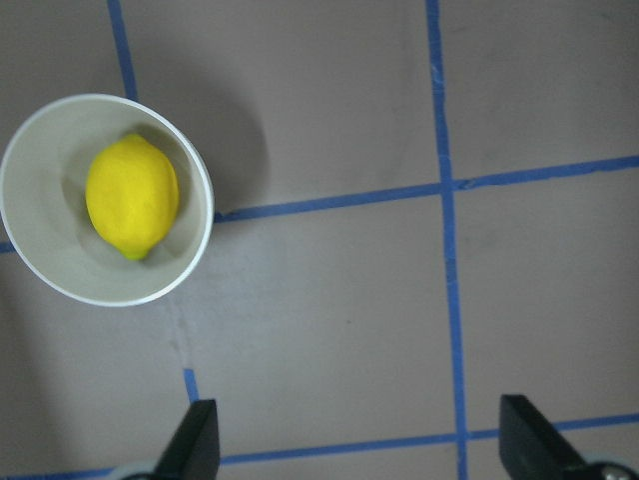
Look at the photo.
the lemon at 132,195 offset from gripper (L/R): left by 15 cm
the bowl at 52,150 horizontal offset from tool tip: left by 21 cm
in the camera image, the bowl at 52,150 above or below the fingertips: above
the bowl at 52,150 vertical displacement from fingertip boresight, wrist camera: up by 10 cm
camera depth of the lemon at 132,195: 34 cm
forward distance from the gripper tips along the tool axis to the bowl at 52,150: 19 cm
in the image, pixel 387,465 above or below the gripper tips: below
